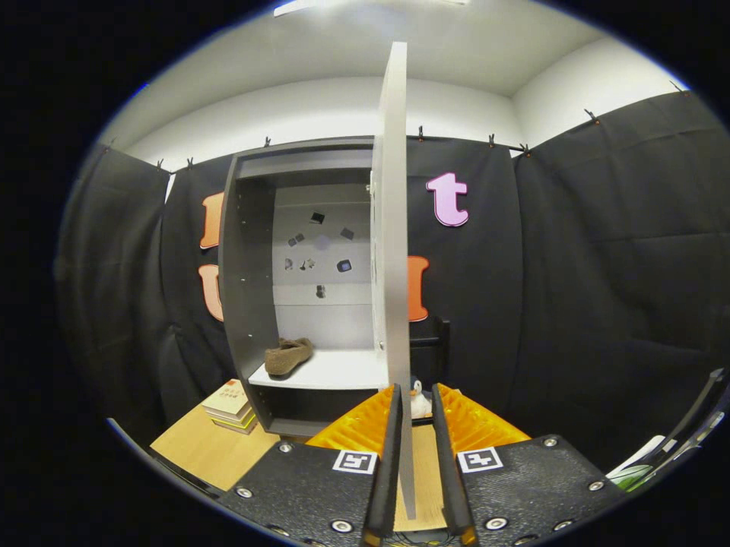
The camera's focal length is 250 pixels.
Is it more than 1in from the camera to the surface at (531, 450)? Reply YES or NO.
YES.

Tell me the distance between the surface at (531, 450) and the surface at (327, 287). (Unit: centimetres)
It's about 74.4cm.

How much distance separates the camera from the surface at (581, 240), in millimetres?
734mm from the camera.

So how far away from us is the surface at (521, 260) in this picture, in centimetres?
104.9cm or so.

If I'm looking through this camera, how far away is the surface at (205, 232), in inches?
The camera is 37.8in from the surface at (205, 232).

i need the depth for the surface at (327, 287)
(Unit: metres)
0.771m from the camera.

